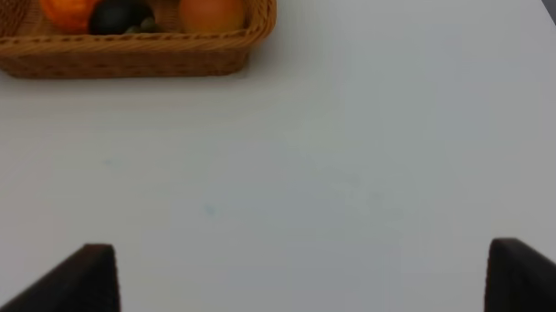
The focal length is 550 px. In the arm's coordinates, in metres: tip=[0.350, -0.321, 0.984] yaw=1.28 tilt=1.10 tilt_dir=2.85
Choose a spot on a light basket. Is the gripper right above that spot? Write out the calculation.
Light basket: at (132, 57)
Spot straight below the gripper: below the picture
Offset right in the picture ~ -0.141 m
Offset up in the picture ~ 0.321 m
Picture right, in the arm's axes = (cos(yaw), sin(yaw)) = (cos(1.28), sin(1.28)) = (0.287, 0.958)
Picture up, in the arm's axes = (-sin(yaw), cos(yaw)) = (-0.958, 0.287)
Move = offset right * picture right + offset up * picture up = -0.141 * (0.287, 0.958) + 0.321 * (-0.958, 0.287) = (-0.348, -0.043) m
Target = tip + move = (0.350, -0.321) + (-0.348, -0.043) = (0.002, -0.364) m
Length of the move = sqrt((-0.348)**2 + (-0.043)**2) = 0.351 m
Lined up (within 0.02 m)? 0.351 >= 0.02, so no
